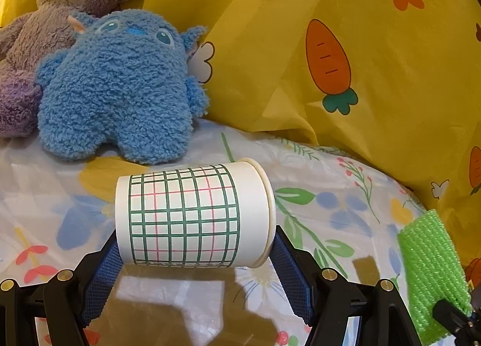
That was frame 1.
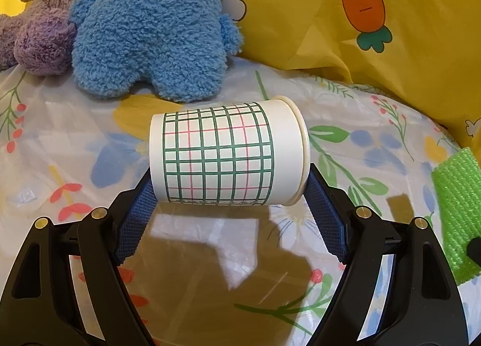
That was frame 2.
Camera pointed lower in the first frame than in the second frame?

no

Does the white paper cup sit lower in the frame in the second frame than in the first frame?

no

